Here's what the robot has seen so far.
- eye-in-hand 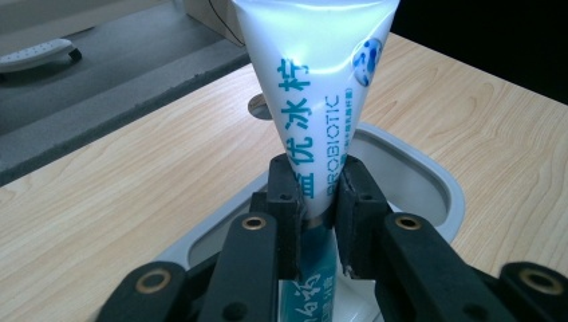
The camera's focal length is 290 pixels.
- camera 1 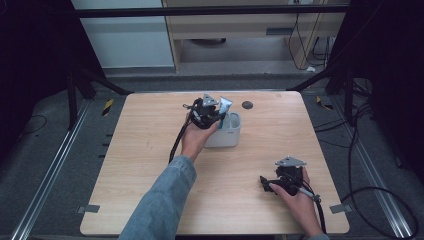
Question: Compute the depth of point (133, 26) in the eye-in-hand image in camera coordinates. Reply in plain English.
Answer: 167.2 cm or so.

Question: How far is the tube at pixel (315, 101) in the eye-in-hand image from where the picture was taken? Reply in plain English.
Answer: I'd estimate 7.3 cm.

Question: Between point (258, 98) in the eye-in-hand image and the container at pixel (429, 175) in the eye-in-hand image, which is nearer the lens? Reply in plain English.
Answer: The container at pixel (429, 175) in the eye-in-hand image.

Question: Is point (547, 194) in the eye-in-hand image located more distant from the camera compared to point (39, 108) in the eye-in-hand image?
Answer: no

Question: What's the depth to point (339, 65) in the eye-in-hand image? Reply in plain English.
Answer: Close to 7.0 cm.

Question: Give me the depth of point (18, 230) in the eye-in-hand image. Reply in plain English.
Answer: It's roughly 24.3 cm from the lens.

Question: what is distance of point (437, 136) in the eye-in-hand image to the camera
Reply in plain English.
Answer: That's 30.2 cm.

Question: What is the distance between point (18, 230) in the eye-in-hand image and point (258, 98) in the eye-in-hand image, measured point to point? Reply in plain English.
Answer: roughly 25.6 cm

